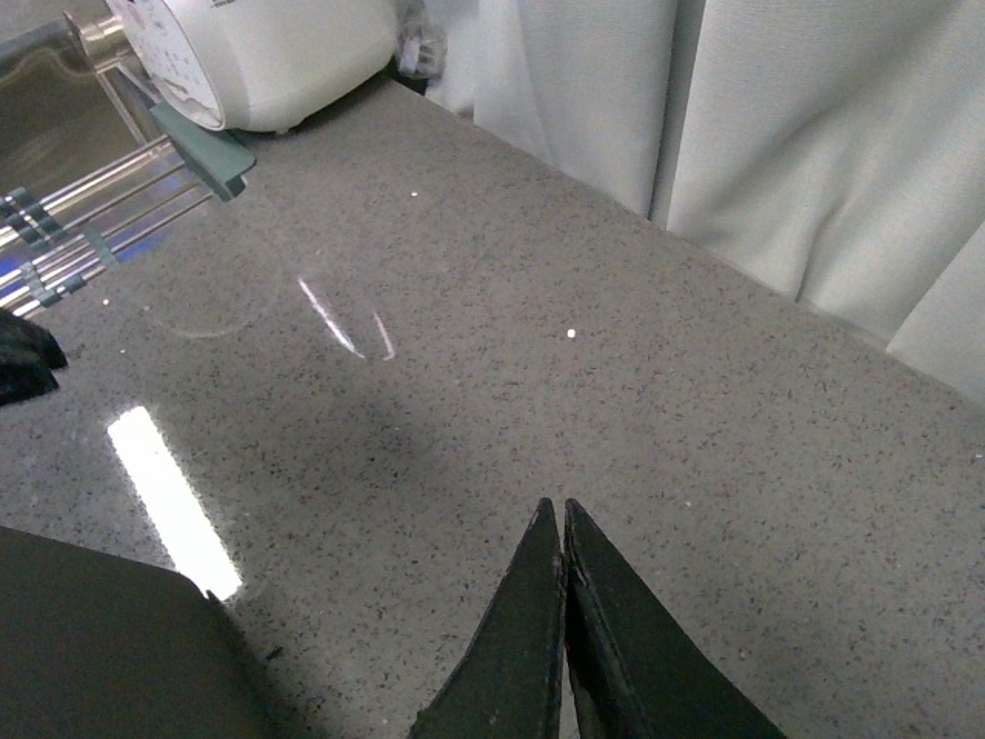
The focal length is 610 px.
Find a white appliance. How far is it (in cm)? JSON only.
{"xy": [263, 53], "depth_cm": 49.5}
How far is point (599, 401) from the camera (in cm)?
35.4
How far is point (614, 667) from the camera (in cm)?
6.9
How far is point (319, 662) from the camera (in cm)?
28.9
